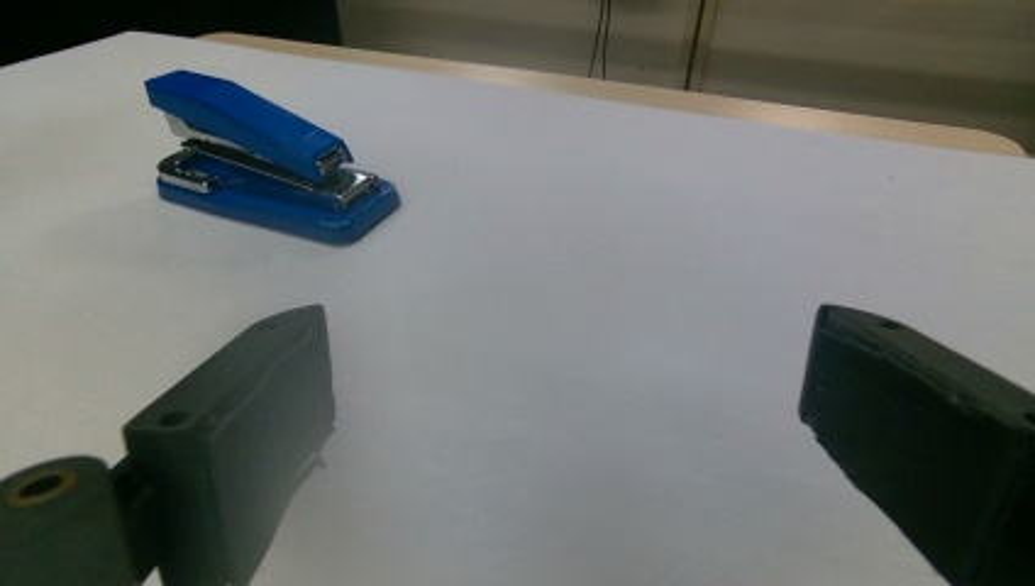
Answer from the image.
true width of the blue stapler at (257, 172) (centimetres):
5.7
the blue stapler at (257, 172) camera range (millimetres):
264
